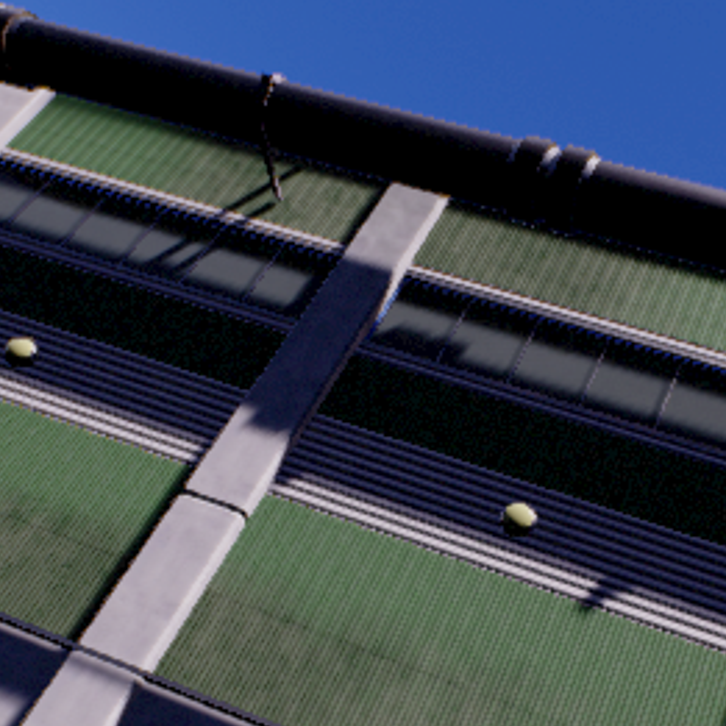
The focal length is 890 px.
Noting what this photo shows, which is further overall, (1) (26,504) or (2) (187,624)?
(1) (26,504)

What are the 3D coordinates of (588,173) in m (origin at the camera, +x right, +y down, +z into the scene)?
(3.31, -2.62, 13.44)

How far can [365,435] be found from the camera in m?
13.0

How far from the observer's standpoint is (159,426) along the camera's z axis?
44.7 feet

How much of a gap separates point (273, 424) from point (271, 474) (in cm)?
81

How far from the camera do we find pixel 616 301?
14.1 m

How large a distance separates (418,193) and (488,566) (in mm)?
7111

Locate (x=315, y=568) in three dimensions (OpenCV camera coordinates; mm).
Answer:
(-616, 2727, 11663)

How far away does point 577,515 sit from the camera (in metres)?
11.6

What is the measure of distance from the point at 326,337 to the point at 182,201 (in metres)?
4.35

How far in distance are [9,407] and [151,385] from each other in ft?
6.76

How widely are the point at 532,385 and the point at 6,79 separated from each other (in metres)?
10.6

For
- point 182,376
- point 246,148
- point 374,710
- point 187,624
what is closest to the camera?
point 374,710

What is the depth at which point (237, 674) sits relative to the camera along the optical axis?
1081 centimetres

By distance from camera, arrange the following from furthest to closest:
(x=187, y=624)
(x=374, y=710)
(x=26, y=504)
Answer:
(x=26, y=504)
(x=187, y=624)
(x=374, y=710)

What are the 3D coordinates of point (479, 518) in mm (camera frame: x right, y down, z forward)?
(1580, 2104, 11814)

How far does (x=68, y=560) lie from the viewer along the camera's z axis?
12.3 metres

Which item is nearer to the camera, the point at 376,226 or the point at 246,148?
the point at 376,226

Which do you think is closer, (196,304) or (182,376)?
(182,376)

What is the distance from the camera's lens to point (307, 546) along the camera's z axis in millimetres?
11912

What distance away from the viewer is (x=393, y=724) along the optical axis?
10.1 m

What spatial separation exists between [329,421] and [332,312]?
1.92 metres

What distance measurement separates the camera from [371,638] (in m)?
10.9
